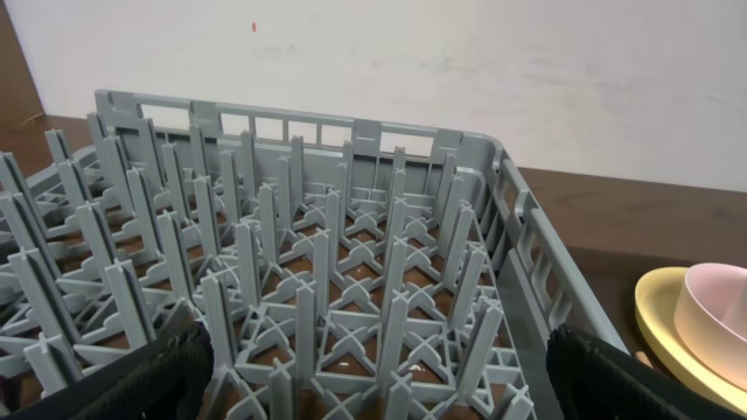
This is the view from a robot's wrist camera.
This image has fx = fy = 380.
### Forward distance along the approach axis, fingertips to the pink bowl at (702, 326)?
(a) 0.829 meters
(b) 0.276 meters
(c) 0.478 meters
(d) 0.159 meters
(d)

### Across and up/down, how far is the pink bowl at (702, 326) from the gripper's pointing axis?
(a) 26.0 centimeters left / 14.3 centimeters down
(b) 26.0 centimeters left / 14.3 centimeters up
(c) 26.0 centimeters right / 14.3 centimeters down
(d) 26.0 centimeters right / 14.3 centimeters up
(c)

